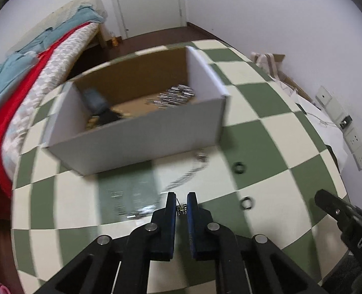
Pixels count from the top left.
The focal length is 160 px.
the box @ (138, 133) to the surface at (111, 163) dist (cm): 5.6
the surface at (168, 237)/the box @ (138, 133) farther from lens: box @ (138, 133)
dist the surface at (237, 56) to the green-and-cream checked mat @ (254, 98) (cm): 15.3
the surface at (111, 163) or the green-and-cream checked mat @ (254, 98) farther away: green-and-cream checked mat @ (254, 98)
